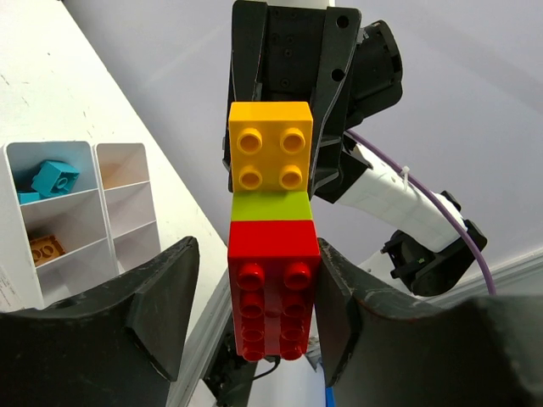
the surface at (248, 354) observed depth: 142 millimeters.
camera range to the surface at (361, 285): 89 millimeters.
depth at the surface at (187, 281): 128 millimeters.
the surface at (234, 303) depth from viewpoint: 126 millimeters.
more distant: the surface at (139, 86) or the surface at (144, 248): The surface at (139, 86).
